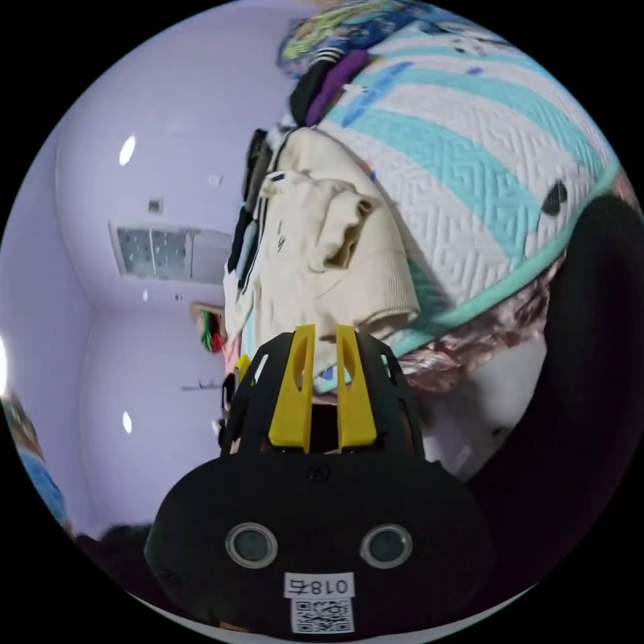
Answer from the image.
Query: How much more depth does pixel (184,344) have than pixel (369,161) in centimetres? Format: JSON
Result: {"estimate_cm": 222}
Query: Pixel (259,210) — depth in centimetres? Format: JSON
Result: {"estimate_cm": 64}
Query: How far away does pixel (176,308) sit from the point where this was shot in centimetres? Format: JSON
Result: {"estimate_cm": 246}
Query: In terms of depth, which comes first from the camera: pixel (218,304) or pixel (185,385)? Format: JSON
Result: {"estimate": "pixel (185,385)"}
